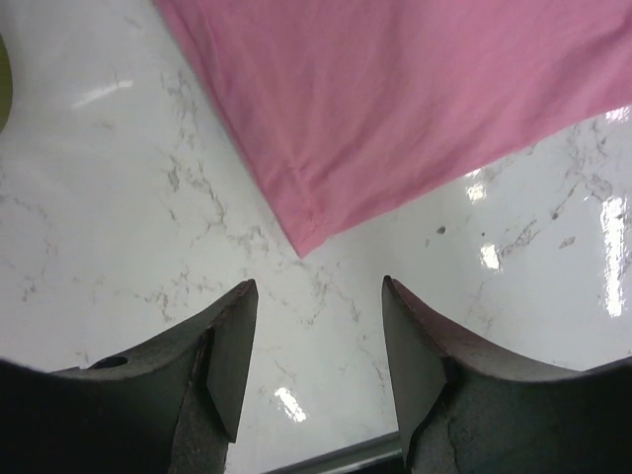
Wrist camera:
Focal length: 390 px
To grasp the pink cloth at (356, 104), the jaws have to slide right.
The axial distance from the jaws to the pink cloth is 9 cm.
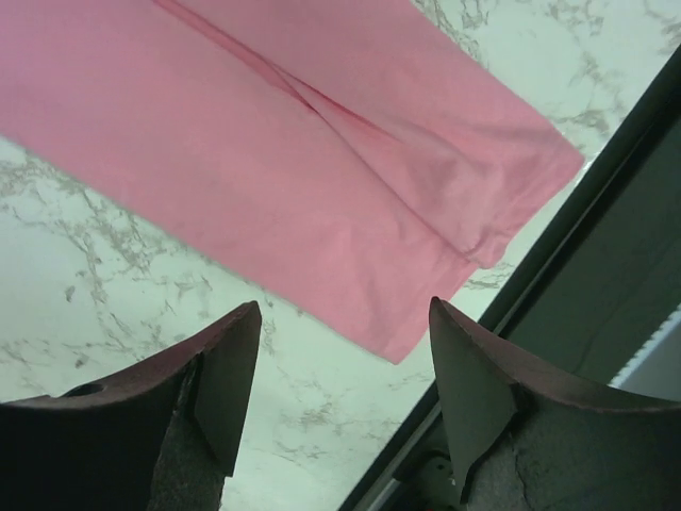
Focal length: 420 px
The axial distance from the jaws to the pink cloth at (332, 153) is 17 cm.
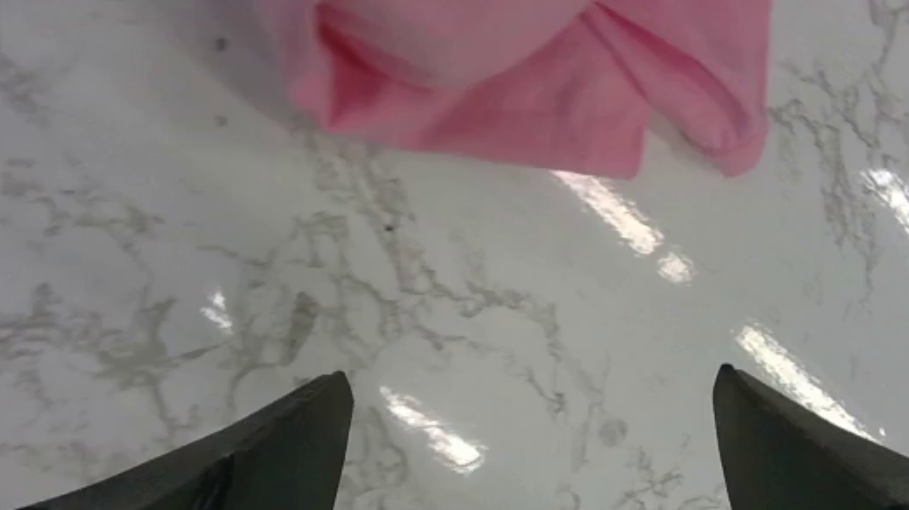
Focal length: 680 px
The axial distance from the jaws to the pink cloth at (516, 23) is 9 cm.
